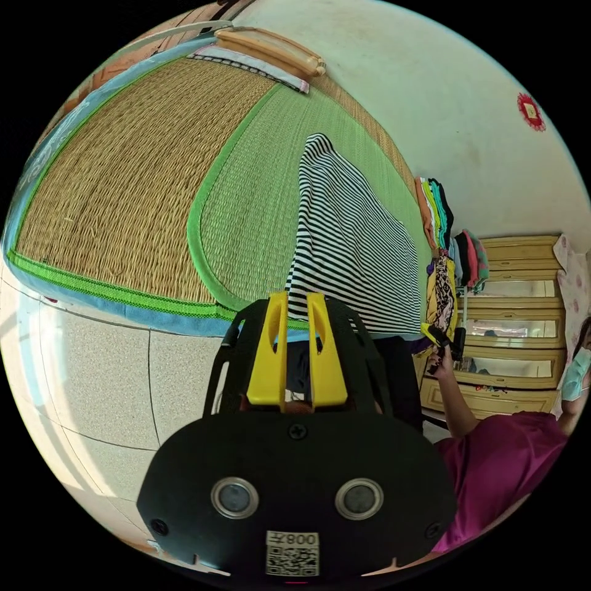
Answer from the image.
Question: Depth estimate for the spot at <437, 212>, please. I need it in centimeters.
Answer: 79.2 cm

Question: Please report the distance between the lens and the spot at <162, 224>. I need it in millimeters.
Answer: 165 mm

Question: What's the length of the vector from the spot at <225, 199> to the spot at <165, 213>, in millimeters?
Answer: 87 mm

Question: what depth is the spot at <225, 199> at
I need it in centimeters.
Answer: 21.1 cm

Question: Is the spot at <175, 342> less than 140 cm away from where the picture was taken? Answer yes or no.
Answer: yes

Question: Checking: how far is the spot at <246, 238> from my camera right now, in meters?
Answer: 0.232 m

